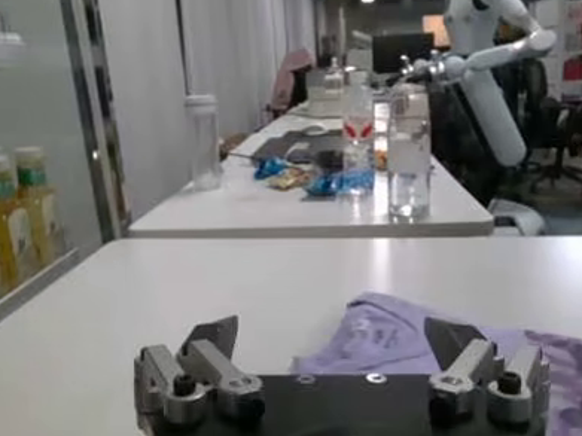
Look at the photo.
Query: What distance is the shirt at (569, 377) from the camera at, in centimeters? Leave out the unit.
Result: 33.6
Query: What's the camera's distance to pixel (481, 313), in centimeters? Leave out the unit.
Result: 47.8
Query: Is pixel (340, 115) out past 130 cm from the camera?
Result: yep
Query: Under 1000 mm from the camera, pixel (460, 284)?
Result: yep
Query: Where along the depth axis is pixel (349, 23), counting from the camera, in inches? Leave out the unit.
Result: 244.8
